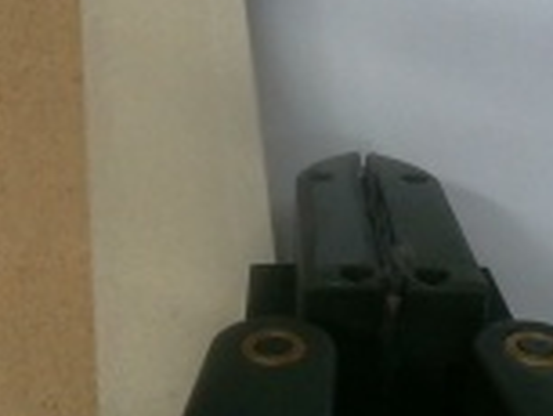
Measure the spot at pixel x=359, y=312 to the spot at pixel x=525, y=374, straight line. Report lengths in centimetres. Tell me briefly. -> Approximately 1.7 centimeters.
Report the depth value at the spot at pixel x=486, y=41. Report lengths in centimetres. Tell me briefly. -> 12.9 centimeters, roughly.
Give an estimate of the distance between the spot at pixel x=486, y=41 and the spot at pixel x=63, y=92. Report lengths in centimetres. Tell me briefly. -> Estimated: 8.0 centimeters.
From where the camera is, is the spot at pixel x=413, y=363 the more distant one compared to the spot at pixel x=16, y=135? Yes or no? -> no
